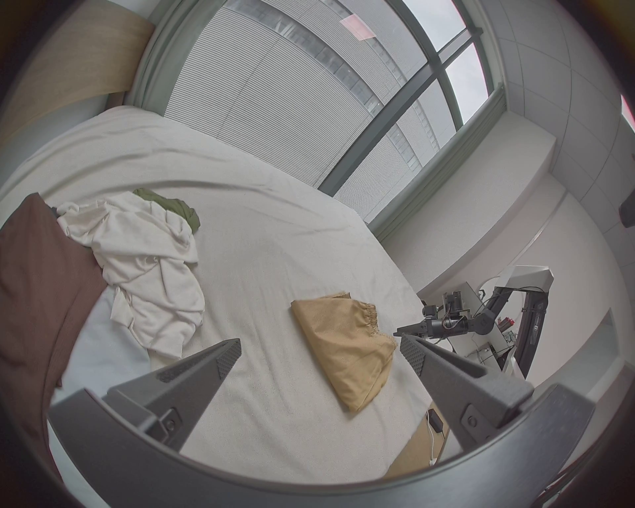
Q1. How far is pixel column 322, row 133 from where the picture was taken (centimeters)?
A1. around 113.0 centimetres

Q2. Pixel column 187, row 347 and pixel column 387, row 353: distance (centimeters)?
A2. around 41.0 centimetres

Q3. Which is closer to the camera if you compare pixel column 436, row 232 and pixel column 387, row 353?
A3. pixel column 387, row 353

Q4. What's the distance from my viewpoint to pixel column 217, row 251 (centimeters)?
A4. around 33.3 centimetres

